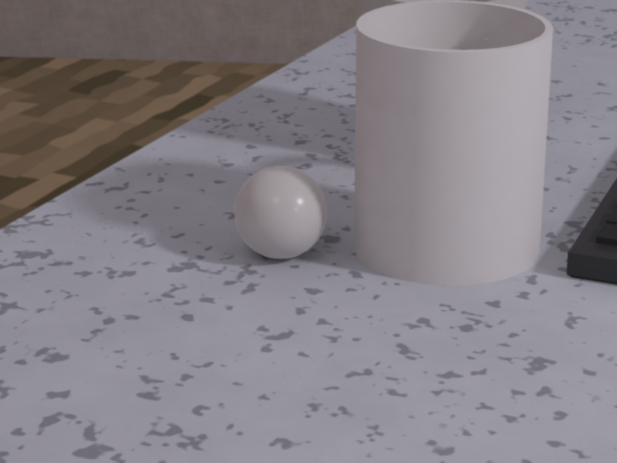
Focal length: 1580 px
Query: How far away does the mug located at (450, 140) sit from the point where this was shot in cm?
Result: 63.0 cm
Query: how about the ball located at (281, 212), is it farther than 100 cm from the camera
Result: no
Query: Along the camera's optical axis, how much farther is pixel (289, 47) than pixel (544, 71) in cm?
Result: 308.3 cm
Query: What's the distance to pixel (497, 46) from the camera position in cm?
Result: 68.8 cm
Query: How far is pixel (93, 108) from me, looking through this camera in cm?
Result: 342.9 cm
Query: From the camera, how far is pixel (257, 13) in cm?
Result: 369.9 cm
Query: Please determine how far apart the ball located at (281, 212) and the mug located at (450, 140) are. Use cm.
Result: 7.9 cm
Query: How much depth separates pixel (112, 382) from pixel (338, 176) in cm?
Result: 19.7 cm
